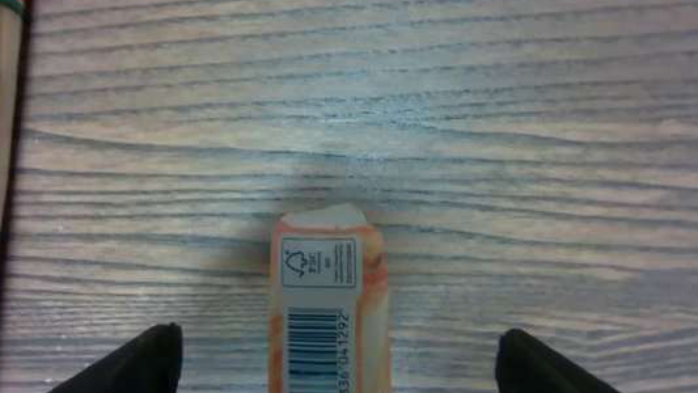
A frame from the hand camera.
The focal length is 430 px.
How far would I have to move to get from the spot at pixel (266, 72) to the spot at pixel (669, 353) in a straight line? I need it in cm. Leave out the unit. 17.0
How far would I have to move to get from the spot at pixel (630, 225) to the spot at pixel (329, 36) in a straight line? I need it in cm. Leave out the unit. 12.4
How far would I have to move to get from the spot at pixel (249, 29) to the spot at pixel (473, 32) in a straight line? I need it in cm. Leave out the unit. 7.9
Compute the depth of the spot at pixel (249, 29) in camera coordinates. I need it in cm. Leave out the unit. 14.6
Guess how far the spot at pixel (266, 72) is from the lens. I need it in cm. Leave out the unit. 14.6
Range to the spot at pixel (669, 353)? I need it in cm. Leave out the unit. 14.8
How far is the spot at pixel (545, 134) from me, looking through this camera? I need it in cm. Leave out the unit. 14.9
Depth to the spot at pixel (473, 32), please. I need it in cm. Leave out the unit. 15.0
